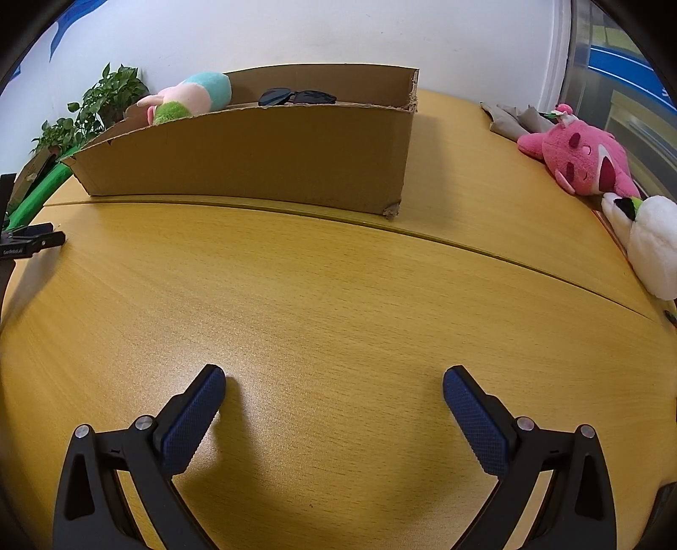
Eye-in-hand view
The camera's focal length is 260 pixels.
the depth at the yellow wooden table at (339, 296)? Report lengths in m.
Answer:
0.128 m
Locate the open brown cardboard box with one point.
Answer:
(262, 157)
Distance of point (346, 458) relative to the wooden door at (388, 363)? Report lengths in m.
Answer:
Not found
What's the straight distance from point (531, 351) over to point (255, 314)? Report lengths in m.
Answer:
0.145 m
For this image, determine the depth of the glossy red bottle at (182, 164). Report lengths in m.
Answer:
Can't see any glossy red bottle
